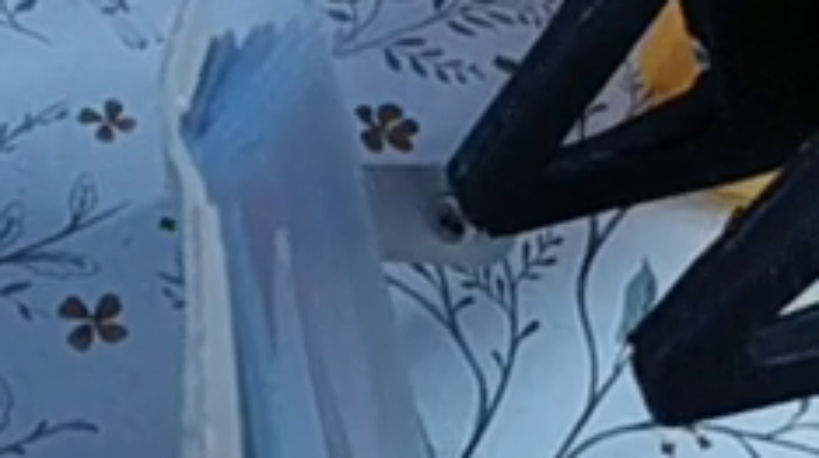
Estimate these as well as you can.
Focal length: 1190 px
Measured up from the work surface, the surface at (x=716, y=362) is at 10 cm.
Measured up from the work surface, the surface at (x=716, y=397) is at 9 cm.
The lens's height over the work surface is 20 cm.
